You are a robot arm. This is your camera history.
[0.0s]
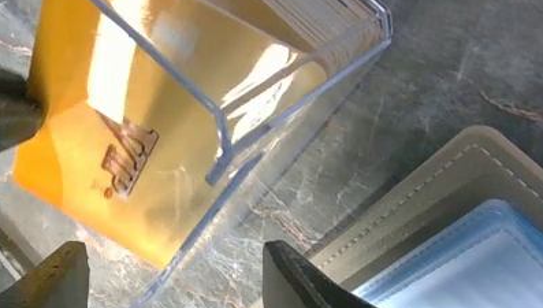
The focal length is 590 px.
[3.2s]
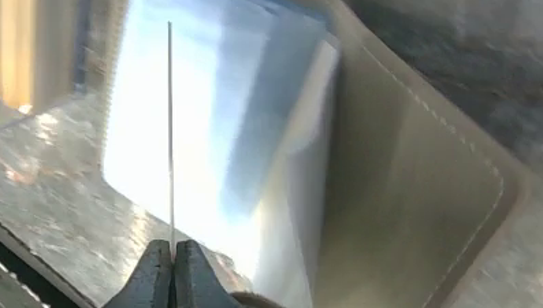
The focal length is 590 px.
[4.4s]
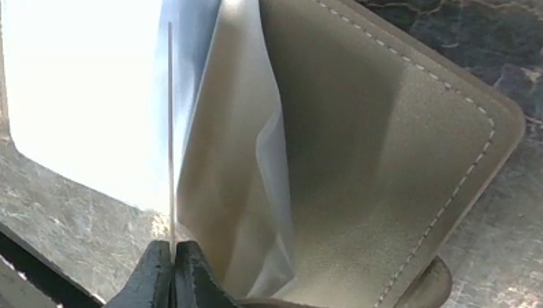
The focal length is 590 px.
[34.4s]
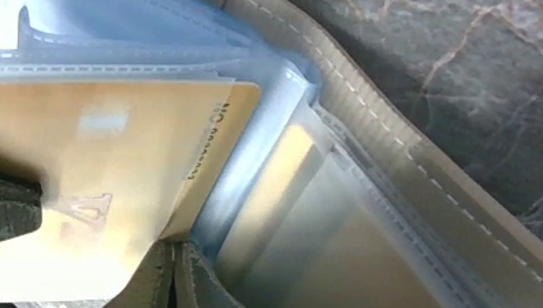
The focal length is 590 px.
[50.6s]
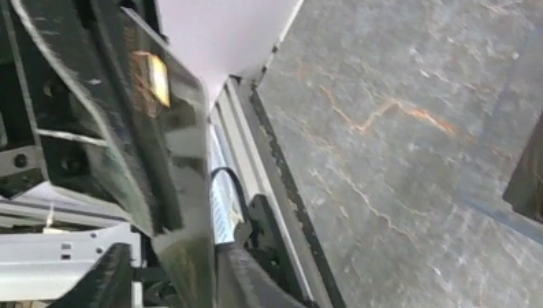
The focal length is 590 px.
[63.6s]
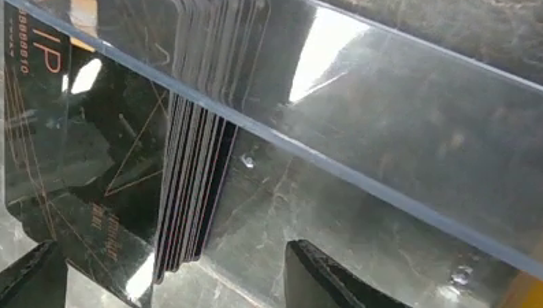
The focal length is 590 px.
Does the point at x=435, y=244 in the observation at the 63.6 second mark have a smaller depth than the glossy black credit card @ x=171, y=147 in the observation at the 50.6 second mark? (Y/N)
Y

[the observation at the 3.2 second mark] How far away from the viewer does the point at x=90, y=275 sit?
300 millimeters

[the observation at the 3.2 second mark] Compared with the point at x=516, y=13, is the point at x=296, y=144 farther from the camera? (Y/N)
Y

